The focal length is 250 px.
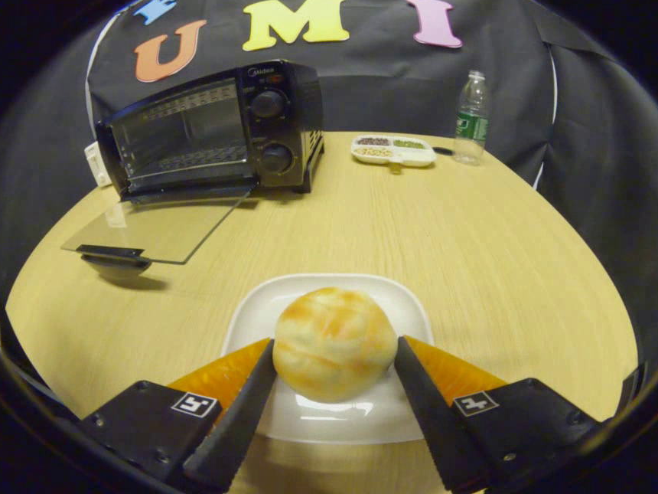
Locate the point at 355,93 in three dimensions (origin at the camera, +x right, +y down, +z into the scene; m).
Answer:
(0.076, -0.523, 0.599)

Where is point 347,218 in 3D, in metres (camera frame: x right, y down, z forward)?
(0.020, -0.034, 0.257)

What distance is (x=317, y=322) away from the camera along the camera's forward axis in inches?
4.44

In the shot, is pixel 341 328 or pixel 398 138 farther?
pixel 398 138

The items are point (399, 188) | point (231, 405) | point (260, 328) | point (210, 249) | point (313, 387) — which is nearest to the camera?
point (231, 405)

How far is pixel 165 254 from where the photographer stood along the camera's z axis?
233mm

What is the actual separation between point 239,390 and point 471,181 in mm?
391

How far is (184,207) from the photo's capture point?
12.29 inches

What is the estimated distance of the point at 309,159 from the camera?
12.00 inches

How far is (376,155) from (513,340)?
1.119ft

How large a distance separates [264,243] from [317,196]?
10.6cm

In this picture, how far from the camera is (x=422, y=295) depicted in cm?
17.2

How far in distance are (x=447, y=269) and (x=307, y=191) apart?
20.1 cm

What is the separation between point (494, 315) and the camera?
0.482 ft

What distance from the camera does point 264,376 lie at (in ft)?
0.353

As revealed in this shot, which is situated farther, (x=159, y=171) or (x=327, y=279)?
(x=159, y=171)

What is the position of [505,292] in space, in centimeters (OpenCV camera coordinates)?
(14.7, 4.3, 16.2)

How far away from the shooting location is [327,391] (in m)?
0.103

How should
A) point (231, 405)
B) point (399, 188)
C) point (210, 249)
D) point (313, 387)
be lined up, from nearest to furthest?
1. point (231, 405)
2. point (313, 387)
3. point (210, 249)
4. point (399, 188)

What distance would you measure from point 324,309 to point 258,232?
160 mm

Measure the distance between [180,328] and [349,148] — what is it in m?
0.434

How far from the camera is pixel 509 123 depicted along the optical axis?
21.79 inches
